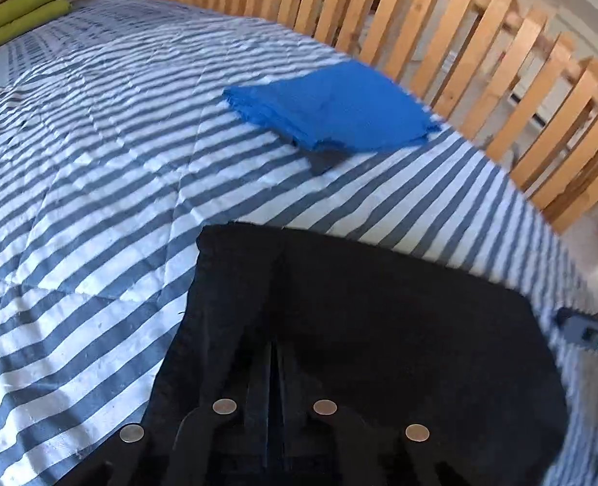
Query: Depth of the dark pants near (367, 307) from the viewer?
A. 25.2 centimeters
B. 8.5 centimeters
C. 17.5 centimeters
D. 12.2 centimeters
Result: C. 17.5 centimeters
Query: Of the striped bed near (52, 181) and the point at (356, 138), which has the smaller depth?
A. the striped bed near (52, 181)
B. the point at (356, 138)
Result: A. the striped bed near (52, 181)
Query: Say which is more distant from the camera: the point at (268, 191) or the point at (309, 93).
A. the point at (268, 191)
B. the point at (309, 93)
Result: B. the point at (309, 93)
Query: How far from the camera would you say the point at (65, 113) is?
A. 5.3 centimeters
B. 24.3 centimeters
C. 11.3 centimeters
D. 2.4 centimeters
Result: B. 24.3 centimeters
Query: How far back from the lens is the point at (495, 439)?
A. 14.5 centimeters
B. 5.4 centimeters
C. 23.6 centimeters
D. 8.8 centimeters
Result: A. 14.5 centimeters
